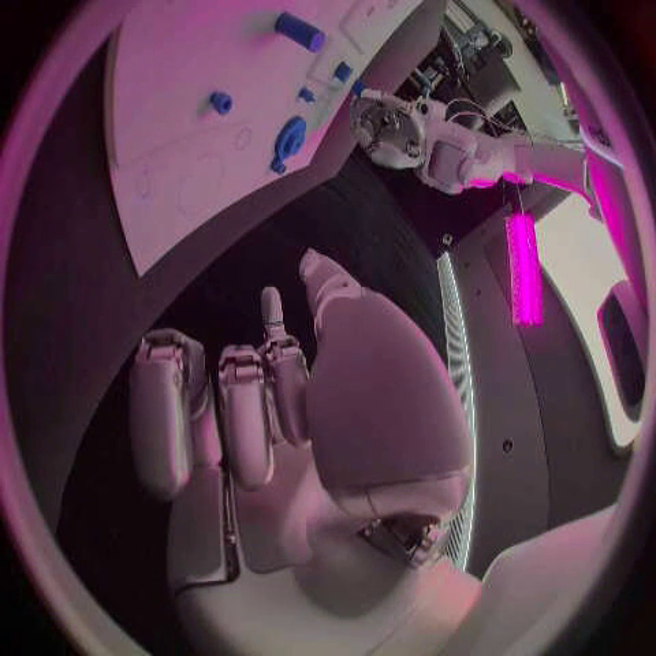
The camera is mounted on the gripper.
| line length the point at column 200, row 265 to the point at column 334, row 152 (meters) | 0.46 |
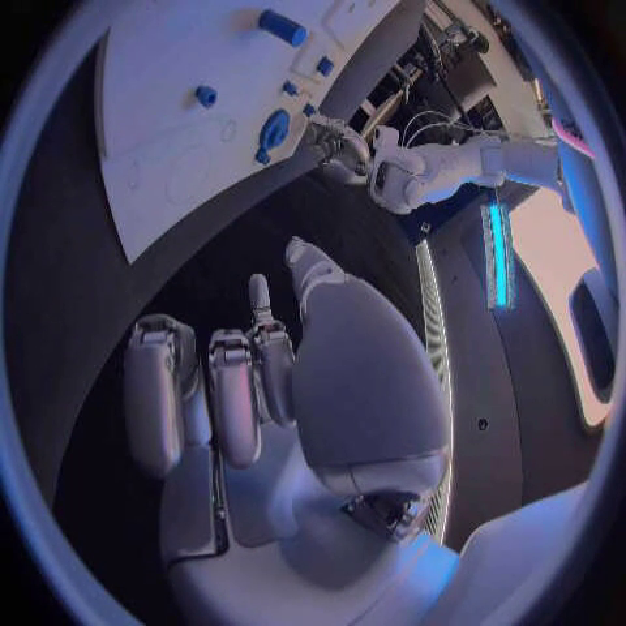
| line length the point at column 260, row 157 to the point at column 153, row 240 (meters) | 0.19 |
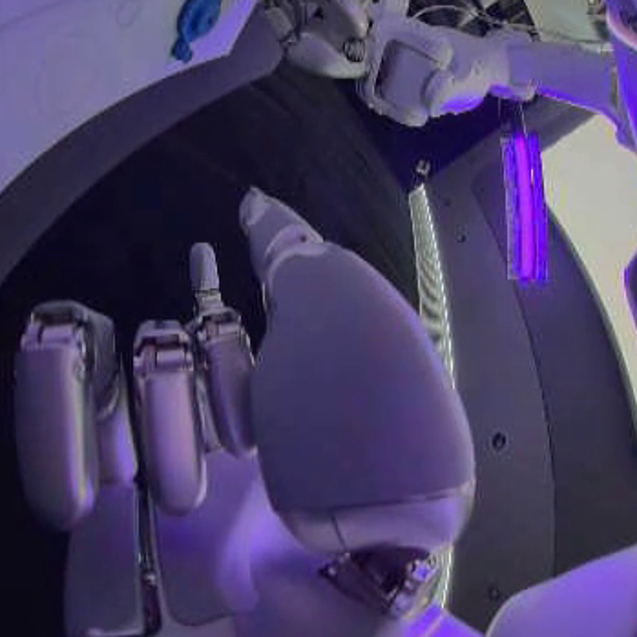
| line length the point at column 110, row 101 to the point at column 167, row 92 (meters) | 0.12 |
